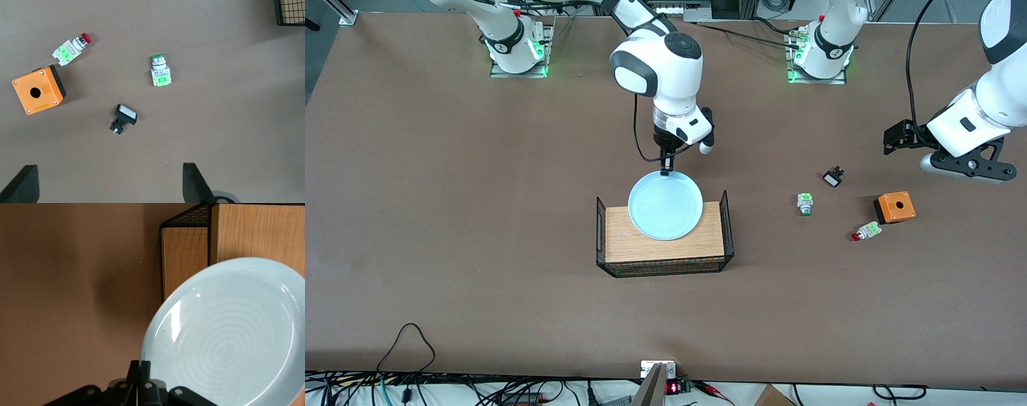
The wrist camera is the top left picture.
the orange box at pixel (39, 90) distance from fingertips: 0.373 m
